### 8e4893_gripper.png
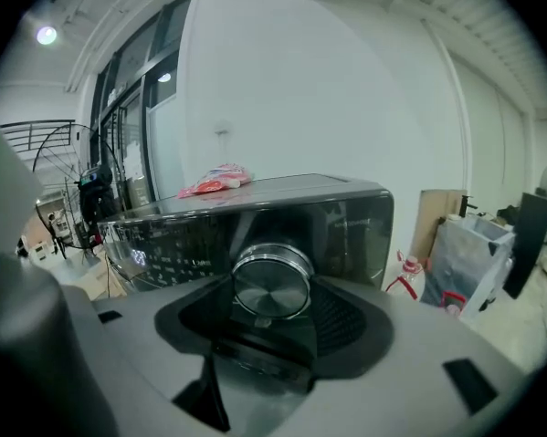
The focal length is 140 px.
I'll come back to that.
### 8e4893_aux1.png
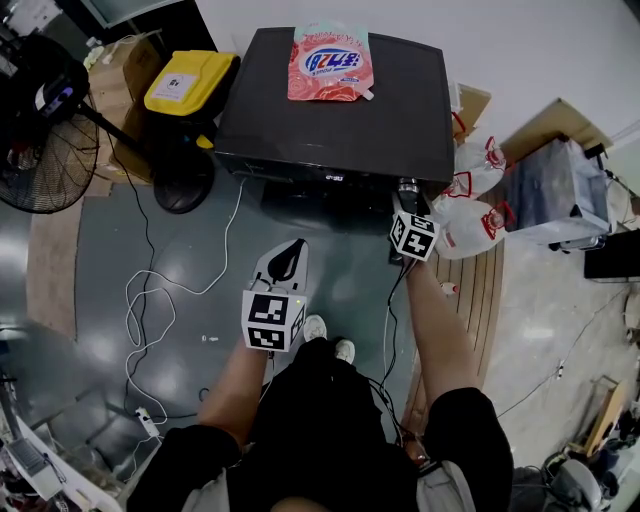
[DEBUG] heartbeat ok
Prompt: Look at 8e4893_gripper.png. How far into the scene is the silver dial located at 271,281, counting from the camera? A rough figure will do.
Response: 3 inches.

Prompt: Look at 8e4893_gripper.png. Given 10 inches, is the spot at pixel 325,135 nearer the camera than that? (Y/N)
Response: N.

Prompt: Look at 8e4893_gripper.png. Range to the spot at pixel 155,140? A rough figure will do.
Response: 47 inches.

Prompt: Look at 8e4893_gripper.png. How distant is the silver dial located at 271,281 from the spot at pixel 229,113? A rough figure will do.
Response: 39 inches.

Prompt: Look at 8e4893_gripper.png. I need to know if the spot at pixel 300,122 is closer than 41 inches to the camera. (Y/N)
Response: Y.

